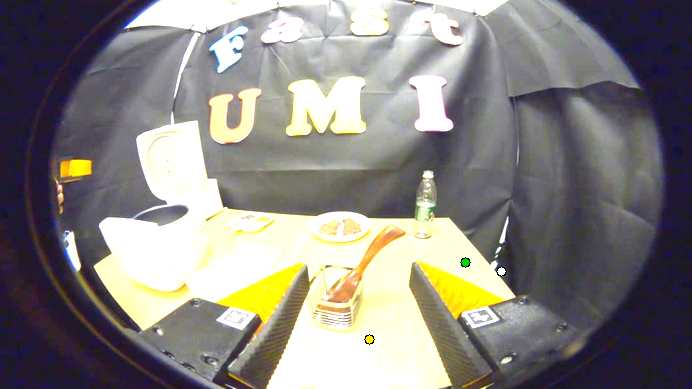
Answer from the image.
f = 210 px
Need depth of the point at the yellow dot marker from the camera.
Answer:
About 242 mm.
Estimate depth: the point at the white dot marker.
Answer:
Estimated at 846 mm.
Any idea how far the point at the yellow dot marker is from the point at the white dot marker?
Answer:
Somewhere around 1076 mm.
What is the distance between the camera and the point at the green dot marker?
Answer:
It's 439 mm away.
